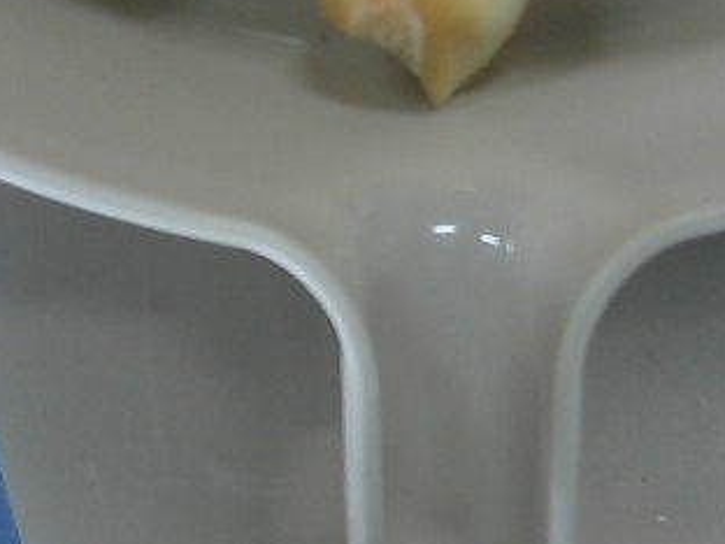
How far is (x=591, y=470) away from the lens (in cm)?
22.1

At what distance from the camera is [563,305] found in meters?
0.15

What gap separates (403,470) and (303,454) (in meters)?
0.07

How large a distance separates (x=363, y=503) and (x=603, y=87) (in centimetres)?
7.9

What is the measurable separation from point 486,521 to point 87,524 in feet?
0.34

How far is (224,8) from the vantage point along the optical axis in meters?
0.18

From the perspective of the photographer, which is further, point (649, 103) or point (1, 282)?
point (1, 282)

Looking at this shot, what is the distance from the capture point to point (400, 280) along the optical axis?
0.16m

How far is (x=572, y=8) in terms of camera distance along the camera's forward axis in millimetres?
184

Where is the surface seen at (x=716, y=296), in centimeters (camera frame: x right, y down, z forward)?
(6.8, 0.5, 20.7)

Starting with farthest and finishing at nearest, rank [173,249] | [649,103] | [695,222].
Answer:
[173,249] → [649,103] → [695,222]

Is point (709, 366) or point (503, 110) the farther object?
point (709, 366)

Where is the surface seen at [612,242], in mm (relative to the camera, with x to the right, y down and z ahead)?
(34, -4, 147)

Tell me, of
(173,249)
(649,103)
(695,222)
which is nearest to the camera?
(695,222)

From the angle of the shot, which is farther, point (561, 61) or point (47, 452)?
point (47, 452)

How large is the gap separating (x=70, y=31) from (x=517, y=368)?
89 mm

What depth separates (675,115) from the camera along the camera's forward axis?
0.17 meters

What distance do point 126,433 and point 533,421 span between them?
0.316 ft

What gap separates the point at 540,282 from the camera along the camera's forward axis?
0.15 meters

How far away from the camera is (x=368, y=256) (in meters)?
0.16

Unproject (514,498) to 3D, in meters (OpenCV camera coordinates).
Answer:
(0.022, 0.032, 0.153)

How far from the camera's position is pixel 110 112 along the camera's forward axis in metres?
0.16

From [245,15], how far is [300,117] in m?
0.02
